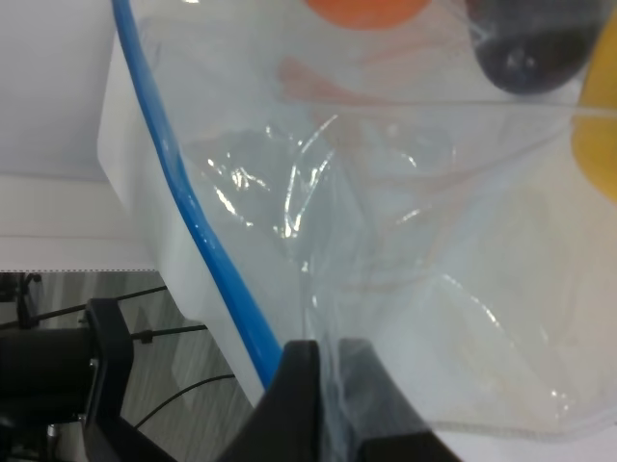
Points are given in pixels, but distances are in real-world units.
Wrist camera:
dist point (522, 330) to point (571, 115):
101 mm
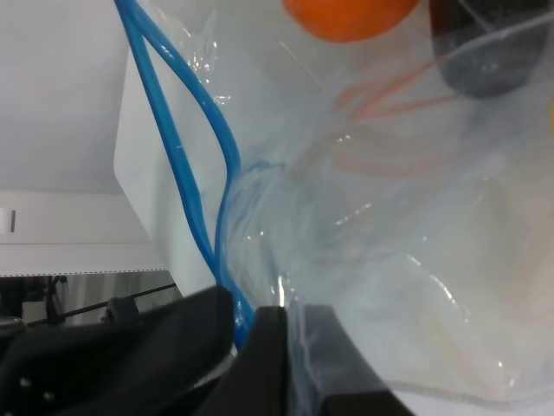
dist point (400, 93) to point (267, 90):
165 mm
